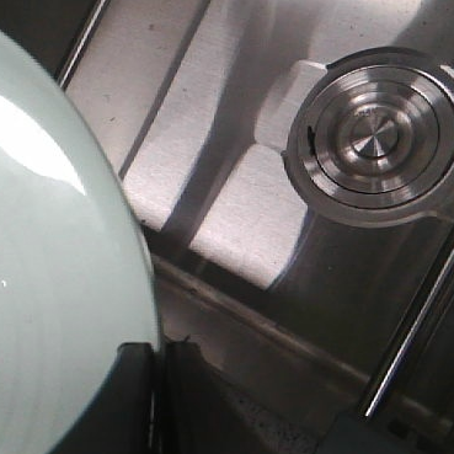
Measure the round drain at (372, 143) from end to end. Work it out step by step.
Physical span ≈ 12.4 cm
Edges: (336, 218), (414, 60)
Span in pixels = √((414 - 336)² + (218 - 60)²) = 176 px
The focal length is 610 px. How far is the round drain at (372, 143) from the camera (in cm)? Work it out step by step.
Depth = focal length · physical span / span in pixels = 610 · 12.4 / 176 = 43.0 cm
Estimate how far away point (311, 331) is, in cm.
45.5
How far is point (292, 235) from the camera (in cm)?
46.3
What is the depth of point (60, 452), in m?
0.078
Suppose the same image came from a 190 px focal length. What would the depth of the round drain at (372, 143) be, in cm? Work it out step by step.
Depth = focal length · physical span / span in pixels = 190 · 12.4 / 176 = 13.4 cm
